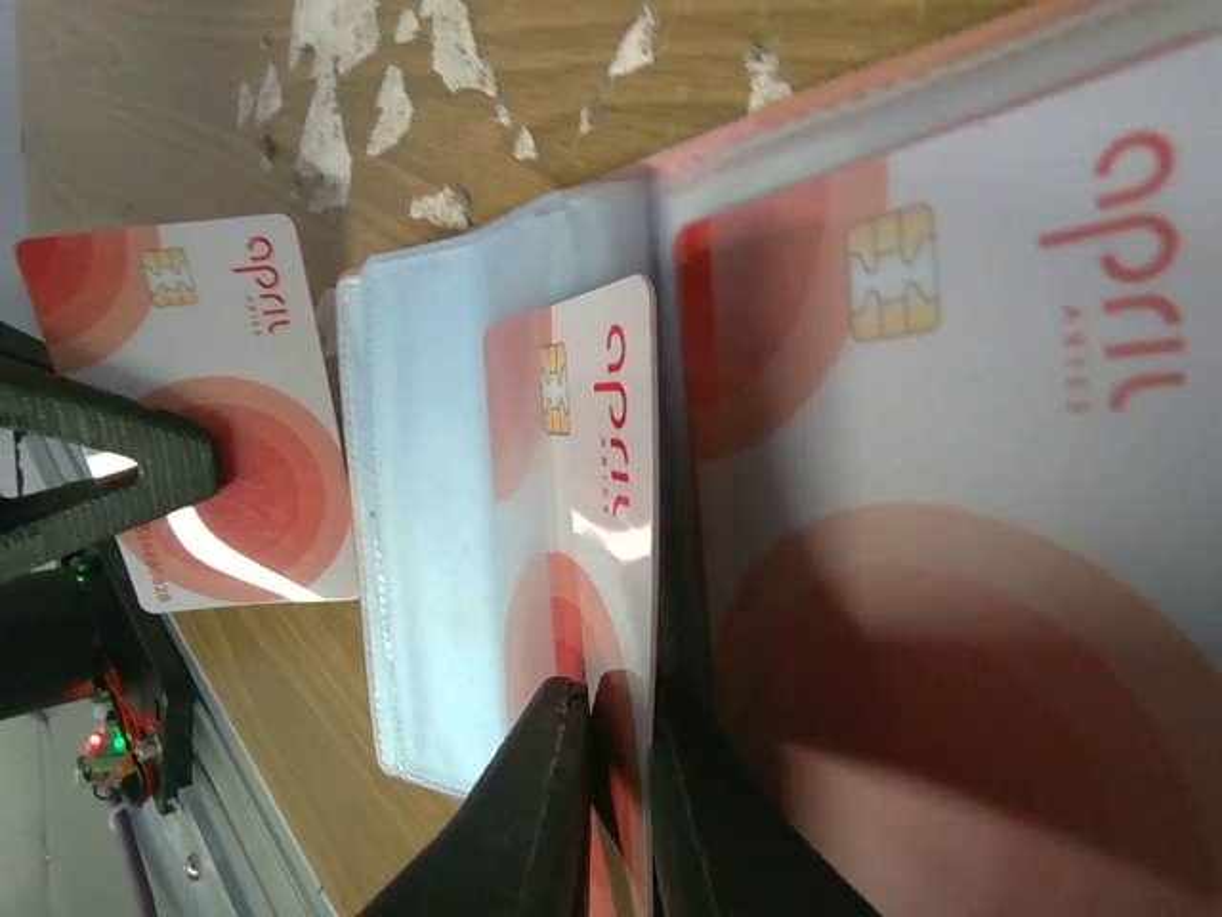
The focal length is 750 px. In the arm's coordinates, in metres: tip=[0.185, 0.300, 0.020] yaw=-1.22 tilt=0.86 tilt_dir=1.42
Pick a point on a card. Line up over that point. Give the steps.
Card: pixel (188, 316)
Spot straight below the gripper: (617, 718)
Error right in the picture ≈ -0.105 m
Error up in the picture ≈ 0.059 m
Picture right, in the arm's axes = (cos(yaw), sin(yaw)) = (cos(-1.22), sin(-1.22)) = (0.344, -0.939)
Picture up, in the arm's axes = (-sin(yaw), cos(yaw)) = (0.939, 0.344)
Move = error right × picture right + error up × picture up = -0.105 × (0.344, -0.939) + 0.059 × (0.939, 0.344) = (0.019, 0.119) m
Goal = tip + move = (0.185, 0.300) + (0.019, 0.119) = (0.204, 0.419) m
Length of the move = √(0.019² + 0.119²) = 0.121 m
Lined up to begin with (within 0.02 m)? 0.121 ≥ 0.02, so no
